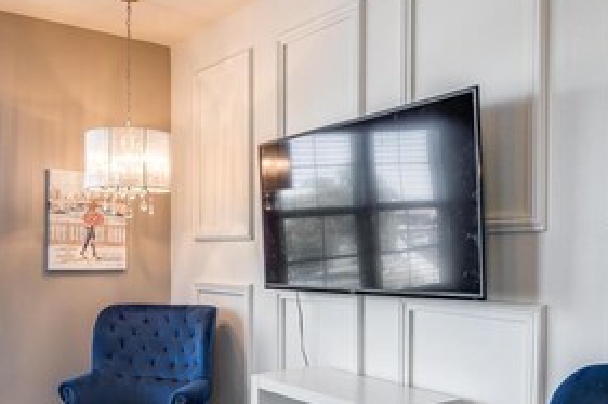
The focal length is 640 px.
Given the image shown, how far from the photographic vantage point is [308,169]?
9.65ft

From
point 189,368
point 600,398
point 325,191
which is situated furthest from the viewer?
point 189,368

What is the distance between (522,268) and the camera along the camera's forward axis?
2.33 m

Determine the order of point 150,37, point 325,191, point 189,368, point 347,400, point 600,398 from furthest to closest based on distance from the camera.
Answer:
point 150,37
point 189,368
point 325,191
point 347,400
point 600,398

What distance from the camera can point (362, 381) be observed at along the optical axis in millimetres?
2725

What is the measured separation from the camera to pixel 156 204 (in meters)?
4.20

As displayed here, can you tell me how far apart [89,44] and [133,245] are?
4.16ft

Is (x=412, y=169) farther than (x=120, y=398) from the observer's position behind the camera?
No

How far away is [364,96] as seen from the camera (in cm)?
297

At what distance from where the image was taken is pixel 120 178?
3249 millimetres

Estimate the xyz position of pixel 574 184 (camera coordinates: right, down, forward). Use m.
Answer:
(0.87, -0.05, 2.22)

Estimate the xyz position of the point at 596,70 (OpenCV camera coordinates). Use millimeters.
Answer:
(908, -406, 2198)

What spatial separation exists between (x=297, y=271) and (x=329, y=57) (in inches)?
40.4

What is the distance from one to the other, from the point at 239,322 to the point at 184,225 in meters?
0.83

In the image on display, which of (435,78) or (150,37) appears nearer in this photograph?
(435,78)

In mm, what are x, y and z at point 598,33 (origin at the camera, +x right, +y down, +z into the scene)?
(912, -521, 2204)

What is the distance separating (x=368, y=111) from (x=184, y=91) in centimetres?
163

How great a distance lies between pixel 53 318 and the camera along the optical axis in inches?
144

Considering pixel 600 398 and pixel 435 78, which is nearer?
pixel 600 398

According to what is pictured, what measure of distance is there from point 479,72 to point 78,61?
2451 mm

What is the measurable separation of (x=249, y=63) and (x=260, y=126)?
0.37 meters

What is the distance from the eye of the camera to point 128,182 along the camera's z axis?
3253 millimetres

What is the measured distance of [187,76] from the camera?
4.14 m
